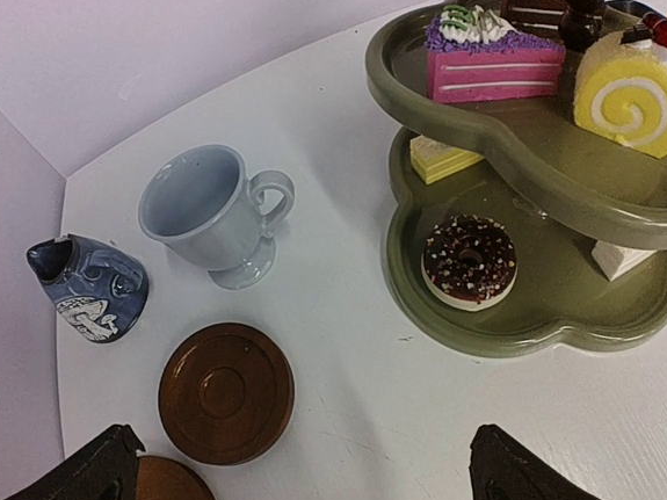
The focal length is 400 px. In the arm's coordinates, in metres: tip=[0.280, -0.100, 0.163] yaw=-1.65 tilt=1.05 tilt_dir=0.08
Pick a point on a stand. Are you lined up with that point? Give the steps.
Stand: at (504, 347)
Where the gripper would land if it went straight down: (372, 469)
Offset right in the image: about 0.093 m
Offset up in the image: about 0.068 m
Image right, in the arm's axes = (cos(yaw), sin(yaw)) = (cos(-1.65), sin(-1.65)) = (-0.079, -0.997)
Image up, in the arm's axes = (-sin(yaw), cos(yaw)) = (0.997, -0.079)
Move = offset right * image right + offset up * image up = 0.093 * (-0.079, -0.997) + 0.068 * (0.997, -0.079) = (0.060, -0.098) m
New position = tip + move = (0.280, -0.100) + (0.060, -0.098) = (0.340, -0.198) m
Distance to move = sqrt(0.060^2 + (-0.098)^2) = 0.115 m
Lined up (within 0.02 m)? 0.115 >= 0.02, so no
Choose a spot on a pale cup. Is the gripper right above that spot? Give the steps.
Pale cup: at (197, 209)
Where the gripper would land if it went straight down: (372, 469)
Offset right in the image: about -0.124 m
Offset up in the image: about 0.197 m
Image right, in the arm's axes = (cos(yaw), sin(yaw)) = (cos(-1.65), sin(-1.65)) = (-0.079, -0.997)
Image up, in the arm's axes = (-sin(yaw), cos(yaw)) = (0.997, -0.079)
Move = offset right * image right + offset up * image up = -0.124 * (-0.079, -0.997) + 0.197 * (0.997, -0.079) = (0.206, 0.108) m
New position = tip + move = (0.280, -0.100) + (0.206, 0.108) = (0.486, 0.008) m
Distance to move = sqrt(0.206^2 + 0.108^2) = 0.233 m
Lined up (within 0.02 m)? 0.233 >= 0.02, so no
